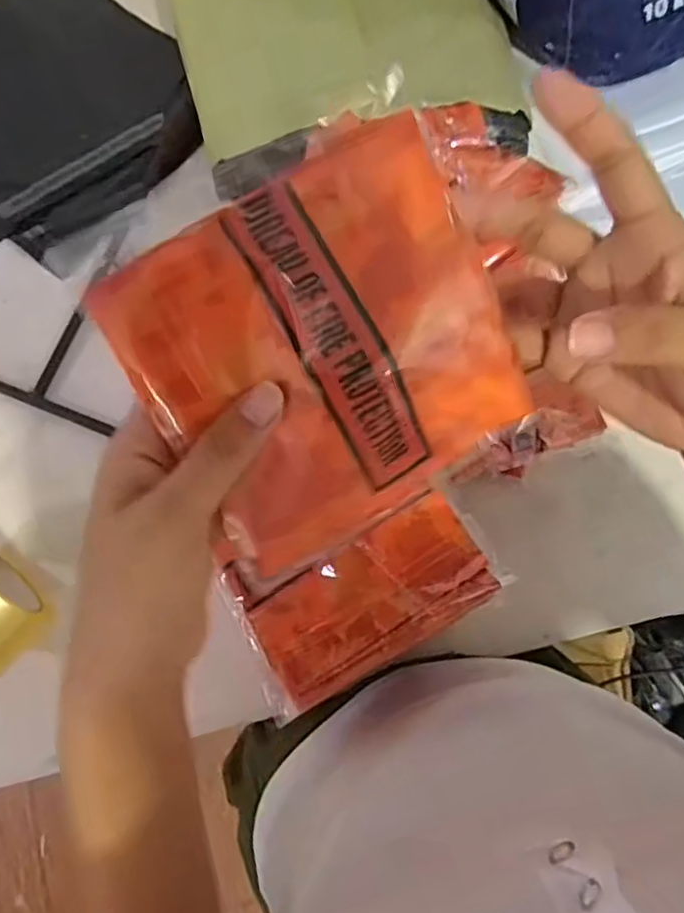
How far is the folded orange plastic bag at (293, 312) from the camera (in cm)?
22.5
